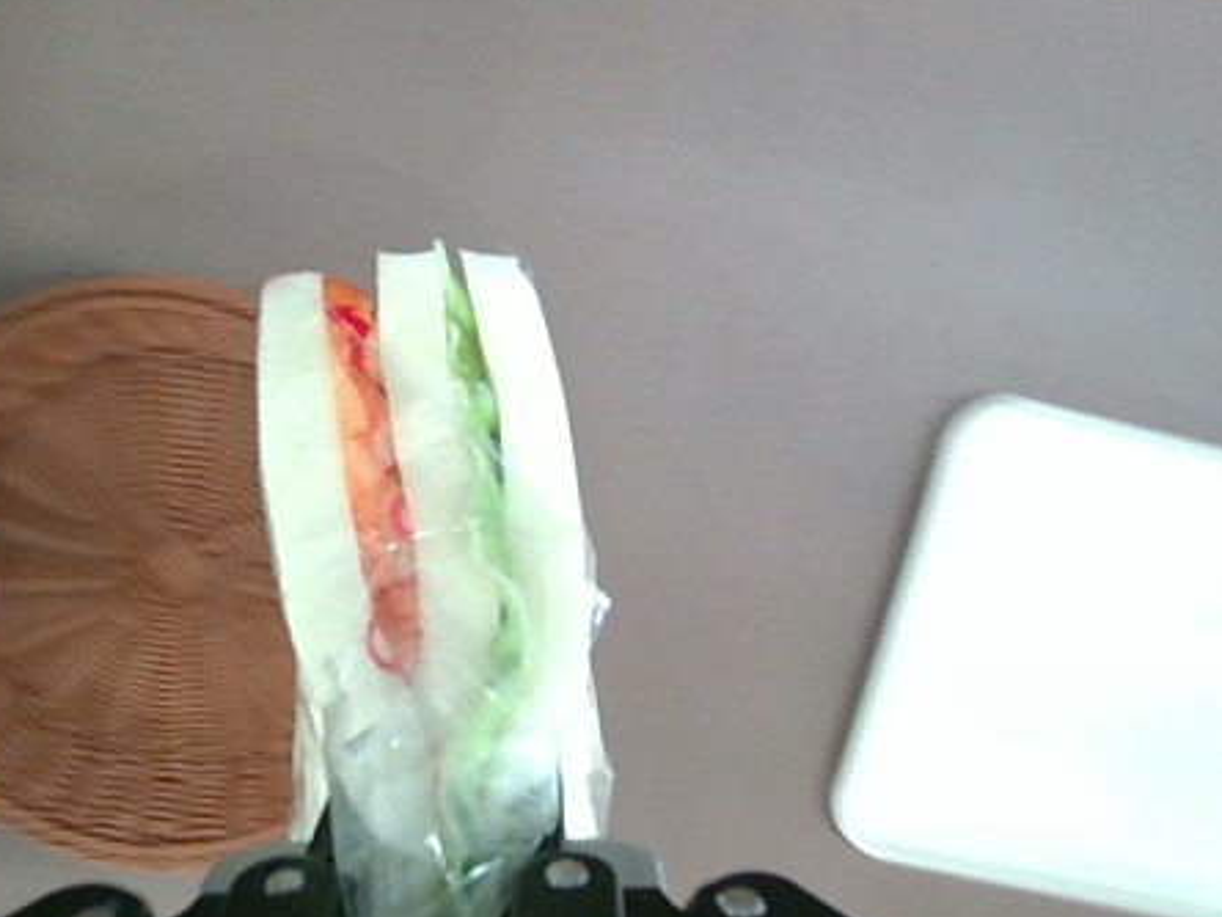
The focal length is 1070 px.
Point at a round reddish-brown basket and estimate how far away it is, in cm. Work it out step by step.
Location: (72, 643)
Opposite edges: (34, 295), (96, 859)
Size in the image = √((96 - 34)² + (859 - 295)²) = 567 px
Actual size ≈ 27.8 cm
Distance from the camera = focal length · actual size / size in the image = 1070 · 27.8 / 567 = 52.5 cm
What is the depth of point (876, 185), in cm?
53.6
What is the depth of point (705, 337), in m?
0.547
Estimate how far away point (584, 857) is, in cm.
11.8
